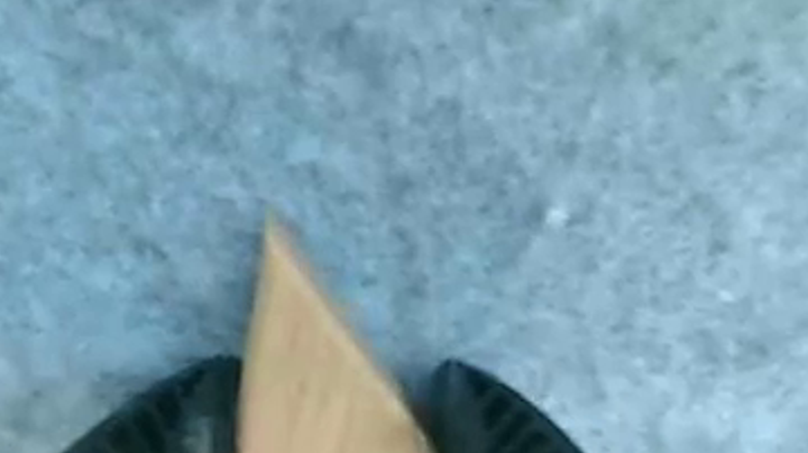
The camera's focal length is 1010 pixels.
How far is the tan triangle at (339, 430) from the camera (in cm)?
10.7
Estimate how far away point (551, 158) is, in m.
0.112
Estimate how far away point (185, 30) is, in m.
0.107
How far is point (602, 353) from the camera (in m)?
0.118
